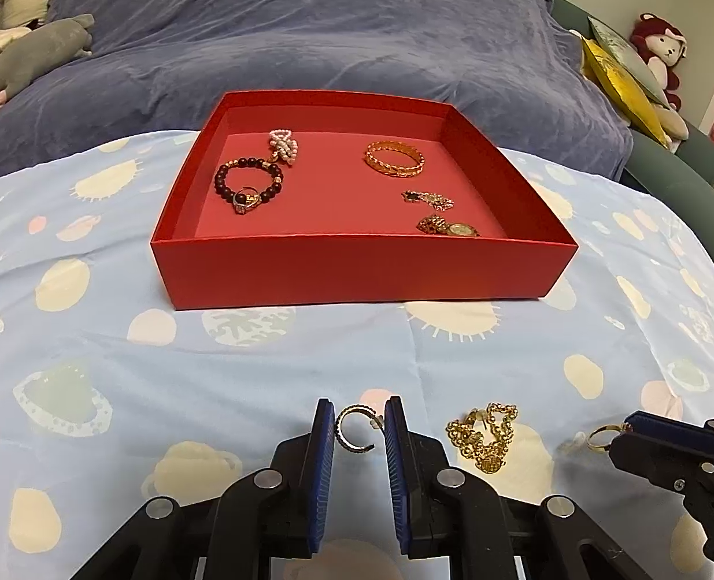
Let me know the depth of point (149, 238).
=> 0.216 m
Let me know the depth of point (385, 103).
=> 0.338 m
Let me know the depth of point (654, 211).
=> 0.437 m
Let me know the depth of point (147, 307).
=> 0.179 m
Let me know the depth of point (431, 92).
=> 0.740 m
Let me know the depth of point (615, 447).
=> 0.114 m
